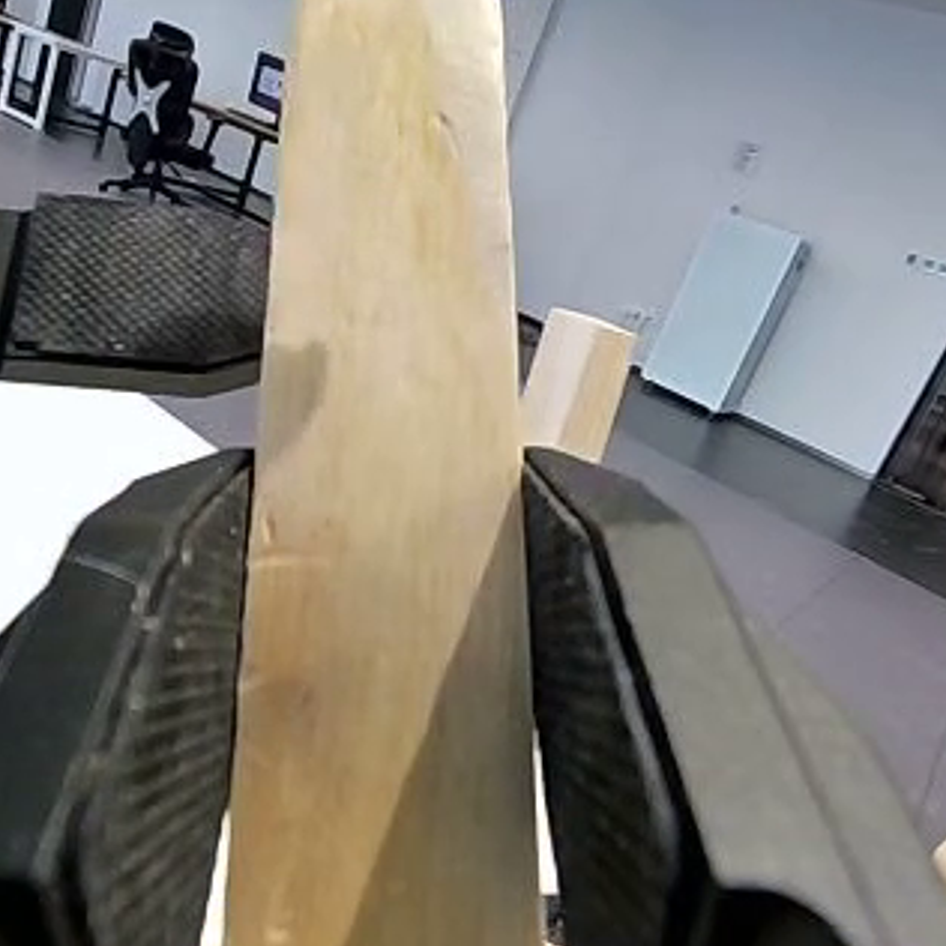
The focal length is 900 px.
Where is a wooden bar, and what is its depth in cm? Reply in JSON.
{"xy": [393, 175], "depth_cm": 10.6}
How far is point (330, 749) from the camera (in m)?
0.086
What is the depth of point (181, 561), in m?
0.073
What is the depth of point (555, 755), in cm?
8.1
